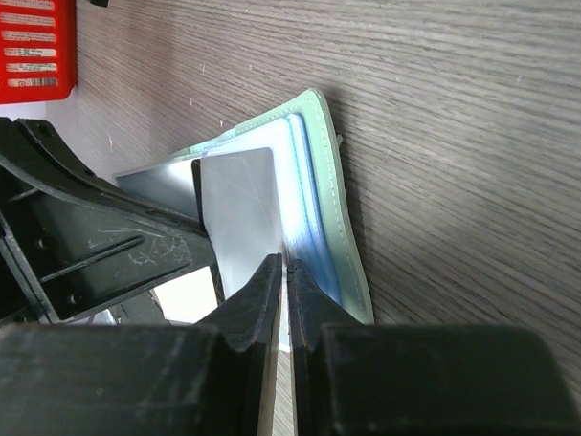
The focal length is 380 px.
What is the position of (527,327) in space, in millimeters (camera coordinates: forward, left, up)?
(95, -61, -28)

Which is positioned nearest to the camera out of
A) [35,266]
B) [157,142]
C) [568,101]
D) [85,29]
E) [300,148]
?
[568,101]

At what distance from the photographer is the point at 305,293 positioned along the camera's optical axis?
10.2 cm

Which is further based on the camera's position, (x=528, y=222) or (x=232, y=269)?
(x=232, y=269)

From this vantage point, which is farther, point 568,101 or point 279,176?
point 279,176

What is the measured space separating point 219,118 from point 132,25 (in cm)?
13.1

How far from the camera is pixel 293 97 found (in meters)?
0.148

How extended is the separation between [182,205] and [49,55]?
0.294m

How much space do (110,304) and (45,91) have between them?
0.309 m

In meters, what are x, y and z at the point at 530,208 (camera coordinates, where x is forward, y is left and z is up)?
(0.090, -0.058, 0.002)

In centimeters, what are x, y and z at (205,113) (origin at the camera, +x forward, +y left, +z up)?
(20.1, 4.6, 5.6)

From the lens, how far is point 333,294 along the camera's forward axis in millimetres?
136

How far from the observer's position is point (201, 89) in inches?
7.92

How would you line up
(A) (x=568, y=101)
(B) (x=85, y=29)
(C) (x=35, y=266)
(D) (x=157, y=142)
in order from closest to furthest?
(A) (x=568, y=101) < (C) (x=35, y=266) < (D) (x=157, y=142) < (B) (x=85, y=29)

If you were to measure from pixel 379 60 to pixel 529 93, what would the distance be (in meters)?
0.045

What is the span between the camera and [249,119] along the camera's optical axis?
167 mm

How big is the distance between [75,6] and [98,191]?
0.927 feet

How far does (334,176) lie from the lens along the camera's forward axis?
0.422ft

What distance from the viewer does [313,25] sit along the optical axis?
0.440 ft

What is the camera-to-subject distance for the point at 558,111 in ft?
0.272

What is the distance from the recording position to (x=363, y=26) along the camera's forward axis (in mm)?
118

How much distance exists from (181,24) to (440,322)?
0.655 ft

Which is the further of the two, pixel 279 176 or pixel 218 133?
pixel 218 133
